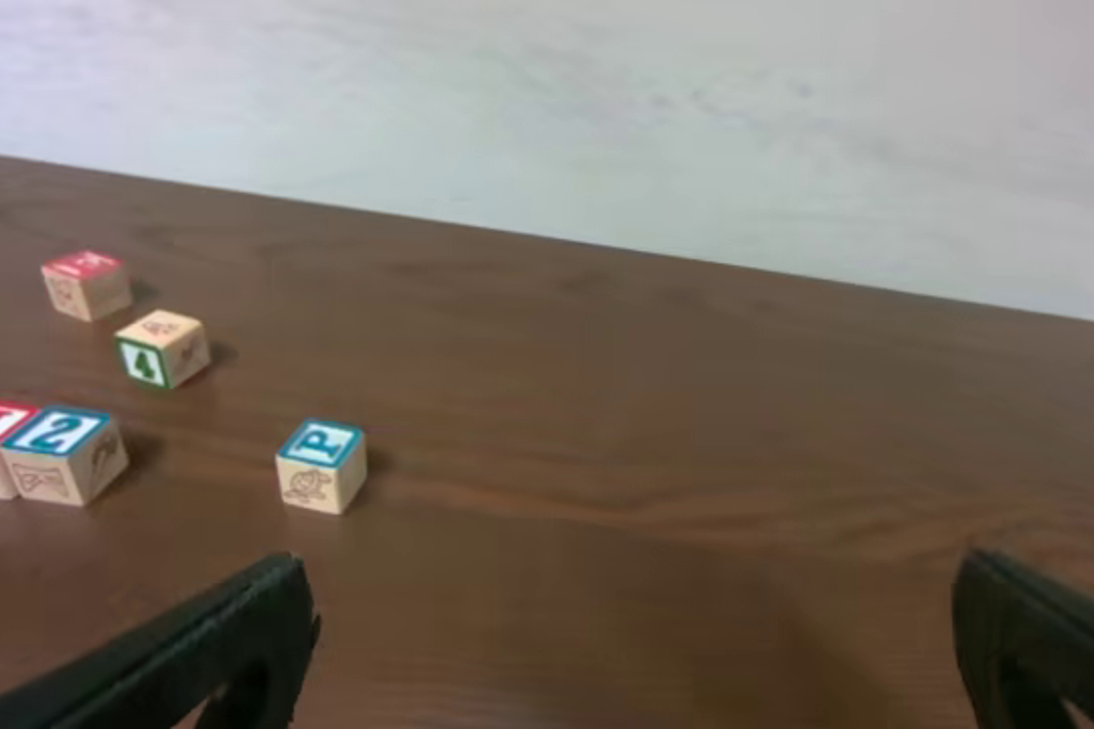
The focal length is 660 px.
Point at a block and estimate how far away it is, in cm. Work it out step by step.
Pixel: (63, 454)
Opposite edges: (36, 415), (96, 496)
Size in the image = √((96 − 36)² + (496 − 415)²) = 101 px
Real size ≈ 4.4 cm
Distance = focal length × real size ÷ size in the image = 660 × 4.4 ÷ 101 = 28.8 cm
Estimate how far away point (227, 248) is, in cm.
50.6
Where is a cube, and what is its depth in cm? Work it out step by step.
Pixel: (163, 343)
Opposite edges: (146, 315), (182, 381)
Size in the image = √((182 − 146)² + (381 − 315)²) = 75 px
Real size ≈ 4.1 cm
Distance = focal length × real size ÷ size in the image = 660 × 4.1 ÷ 75 = 36.1 cm
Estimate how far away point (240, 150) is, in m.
0.603
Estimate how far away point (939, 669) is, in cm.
29.5
